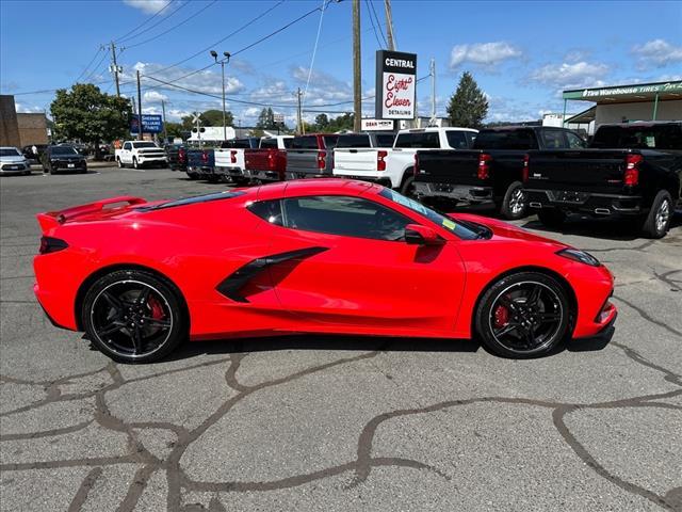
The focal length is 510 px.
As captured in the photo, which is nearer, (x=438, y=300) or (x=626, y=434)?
(x=626, y=434)

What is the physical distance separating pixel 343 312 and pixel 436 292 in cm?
70

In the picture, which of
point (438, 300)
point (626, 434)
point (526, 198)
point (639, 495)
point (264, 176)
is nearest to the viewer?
point (639, 495)

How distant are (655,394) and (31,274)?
6940mm

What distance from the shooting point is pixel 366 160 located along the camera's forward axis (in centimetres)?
1280

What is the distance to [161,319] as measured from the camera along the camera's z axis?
3887 millimetres

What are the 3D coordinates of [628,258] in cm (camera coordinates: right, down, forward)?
(398, 4, 711)

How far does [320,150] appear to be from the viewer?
1399 centimetres

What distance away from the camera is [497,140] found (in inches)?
445

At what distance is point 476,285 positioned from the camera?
3758mm

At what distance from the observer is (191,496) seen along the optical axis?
2.48 metres

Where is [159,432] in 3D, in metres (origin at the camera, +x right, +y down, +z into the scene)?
(-1.07, 1.04, 3.03)

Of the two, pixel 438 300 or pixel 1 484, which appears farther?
pixel 438 300

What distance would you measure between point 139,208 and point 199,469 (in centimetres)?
254

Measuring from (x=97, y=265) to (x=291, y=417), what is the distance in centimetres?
186

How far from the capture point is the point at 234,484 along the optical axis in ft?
8.40

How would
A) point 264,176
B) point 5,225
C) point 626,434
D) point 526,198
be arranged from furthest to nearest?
point 264,176 > point 5,225 > point 526,198 > point 626,434

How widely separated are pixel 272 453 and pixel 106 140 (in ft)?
175

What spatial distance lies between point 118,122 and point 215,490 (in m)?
52.5

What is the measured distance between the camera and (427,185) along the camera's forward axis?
1098cm

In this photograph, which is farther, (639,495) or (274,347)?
(274,347)

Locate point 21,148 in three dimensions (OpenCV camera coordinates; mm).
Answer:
(-36981, -12409, 59469)

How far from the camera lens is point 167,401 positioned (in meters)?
3.38
